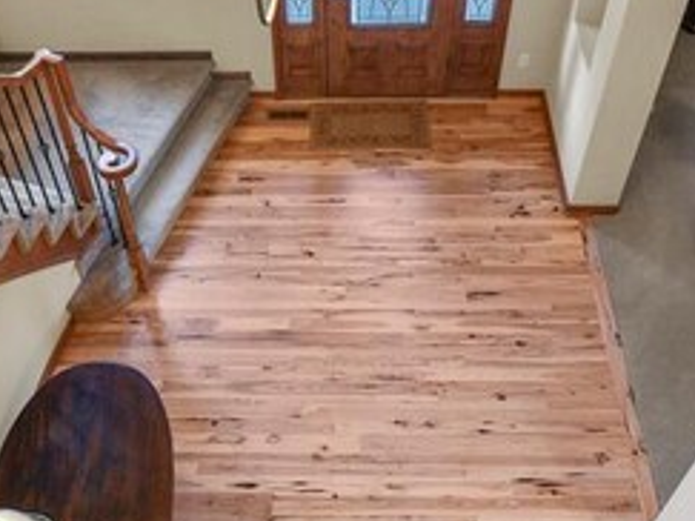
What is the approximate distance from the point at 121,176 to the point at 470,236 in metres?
2.19

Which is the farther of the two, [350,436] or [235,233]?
[235,233]

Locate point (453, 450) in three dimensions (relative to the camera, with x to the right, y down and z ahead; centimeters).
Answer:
(52, 96, 413)

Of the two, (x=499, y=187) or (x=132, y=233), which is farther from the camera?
(x=499, y=187)

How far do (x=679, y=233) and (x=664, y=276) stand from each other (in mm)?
379

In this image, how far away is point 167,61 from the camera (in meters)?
6.10

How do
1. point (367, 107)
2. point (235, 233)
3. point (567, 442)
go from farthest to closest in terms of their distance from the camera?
point (367, 107) > point (235, 233) > point (567, 442)

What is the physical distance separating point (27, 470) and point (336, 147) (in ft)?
10.8

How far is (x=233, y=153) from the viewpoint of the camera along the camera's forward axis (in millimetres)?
5795

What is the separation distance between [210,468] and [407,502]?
3.24 feet

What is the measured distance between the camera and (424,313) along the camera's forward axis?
477 cm

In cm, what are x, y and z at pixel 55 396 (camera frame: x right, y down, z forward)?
(-130, 61, 358)

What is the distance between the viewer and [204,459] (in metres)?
4.08

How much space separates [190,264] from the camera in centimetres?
503

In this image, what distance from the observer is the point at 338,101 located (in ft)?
20.5

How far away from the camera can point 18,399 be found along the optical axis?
13.2 feet

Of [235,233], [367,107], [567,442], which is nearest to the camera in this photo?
[567,442]

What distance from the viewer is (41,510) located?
3.19 metres

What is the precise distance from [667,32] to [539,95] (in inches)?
69.5

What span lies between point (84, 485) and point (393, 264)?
2387mm

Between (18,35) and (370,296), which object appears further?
(18,35)

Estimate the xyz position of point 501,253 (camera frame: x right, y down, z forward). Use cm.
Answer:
(93, -3, 512)

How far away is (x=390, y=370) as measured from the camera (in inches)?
176
